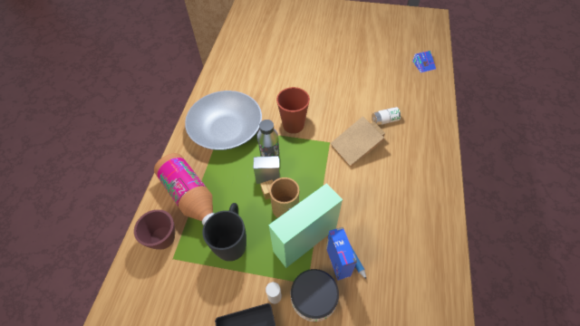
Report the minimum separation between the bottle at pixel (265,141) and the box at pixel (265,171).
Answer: 23 mm
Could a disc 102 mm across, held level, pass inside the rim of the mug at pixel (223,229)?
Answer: no
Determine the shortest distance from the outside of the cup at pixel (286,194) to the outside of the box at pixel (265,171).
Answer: 32 mm
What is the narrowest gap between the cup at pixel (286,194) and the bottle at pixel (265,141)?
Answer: 86 mm
